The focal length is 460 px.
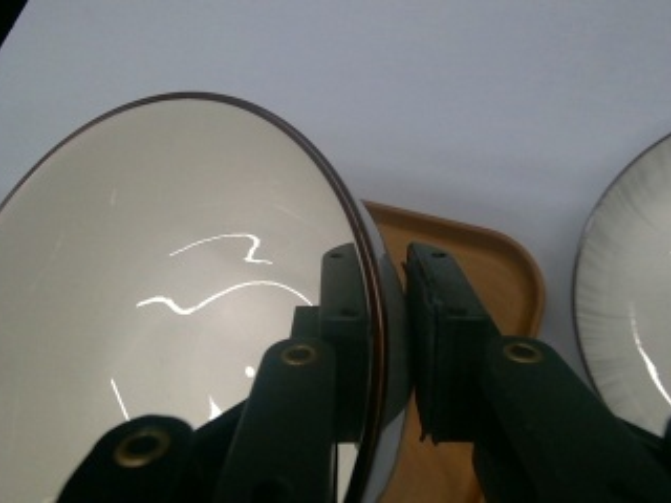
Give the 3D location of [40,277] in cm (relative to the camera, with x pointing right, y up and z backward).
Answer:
(-9.6, -0.9, -15.0)

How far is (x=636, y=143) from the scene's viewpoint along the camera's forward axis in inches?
8.96

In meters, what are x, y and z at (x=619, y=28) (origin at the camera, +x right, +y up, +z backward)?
(0.159, 0.125, -0.249)

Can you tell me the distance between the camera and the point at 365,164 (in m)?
0.281

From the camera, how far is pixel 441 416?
7.2 centimetres

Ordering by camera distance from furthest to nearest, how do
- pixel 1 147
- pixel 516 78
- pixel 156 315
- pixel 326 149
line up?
1. pixel 1 147
2. pixel 326 149
3. pixel 516 78
4. pixel 156 315

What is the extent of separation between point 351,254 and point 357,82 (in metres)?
0.241

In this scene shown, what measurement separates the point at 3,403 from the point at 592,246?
0.738ft

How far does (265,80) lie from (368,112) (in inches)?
3.55

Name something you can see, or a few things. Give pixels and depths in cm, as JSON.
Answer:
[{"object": "bowl", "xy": [143, 315], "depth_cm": 16.1}]

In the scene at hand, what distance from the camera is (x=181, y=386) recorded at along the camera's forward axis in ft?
0.520

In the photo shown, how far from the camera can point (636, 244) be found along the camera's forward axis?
0.202 m

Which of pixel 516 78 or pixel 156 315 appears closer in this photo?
pixel 156 315

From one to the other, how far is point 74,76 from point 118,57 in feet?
0.165

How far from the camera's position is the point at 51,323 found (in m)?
0.154

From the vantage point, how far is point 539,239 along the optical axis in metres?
0.230

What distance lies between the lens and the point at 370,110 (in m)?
0.292

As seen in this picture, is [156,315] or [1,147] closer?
[156,315]
